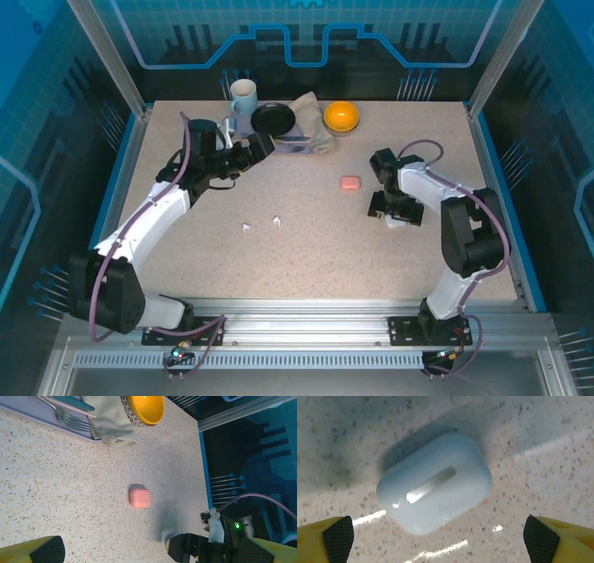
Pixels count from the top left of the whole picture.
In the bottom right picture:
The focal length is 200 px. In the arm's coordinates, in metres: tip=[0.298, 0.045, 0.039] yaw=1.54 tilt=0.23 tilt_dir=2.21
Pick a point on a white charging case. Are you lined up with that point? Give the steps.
White charging case: pixel (434, 489)
Spot straight below the gripper: (434, 512)
Error right in the image ≈ 0.001 m
Error up in the image ≈ 0.014 m
Image right, in the arm's axes = (cos(yaw), sin(yaw)) = (cos(1.54), sin(1.54)) = (0.031, 1.000)
Image up, in the arm's axes = (-sin(yaw), cos(yaw)) = (-1.000, 0.031)
Move = error right × image right + error up × image up = 0.001 × (0.031, 1.000) + 0.014 × (-1.000, 0.031) = (-0.014, 0.001) m
Goal = tip + move = (0.298, 0.045) + (-0.014, 0.001) = (0.284, 0.046) m
Length of the move = √((-0.014)² + 0.001²) = 0.014 m
Lined up (within 0.02 m)? 0.014 < 0.02, so yes
